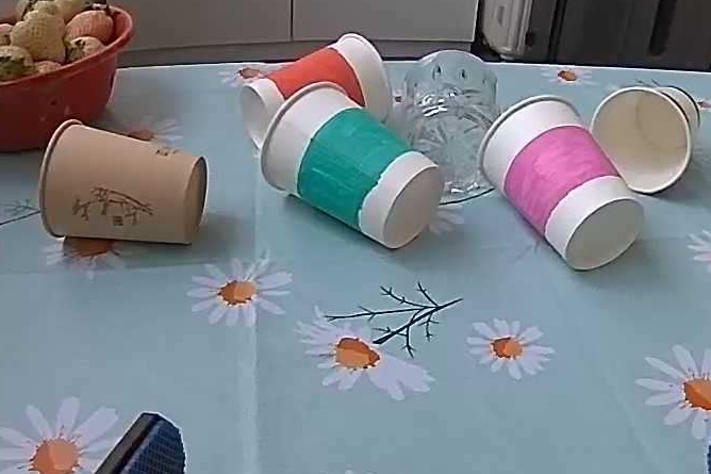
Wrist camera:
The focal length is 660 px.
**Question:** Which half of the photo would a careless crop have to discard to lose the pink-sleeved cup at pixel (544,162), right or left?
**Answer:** Right.

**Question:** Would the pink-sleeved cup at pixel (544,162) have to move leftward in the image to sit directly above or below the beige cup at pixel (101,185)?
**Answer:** Yes.

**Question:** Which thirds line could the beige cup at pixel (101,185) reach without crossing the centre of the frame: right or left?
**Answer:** Left.

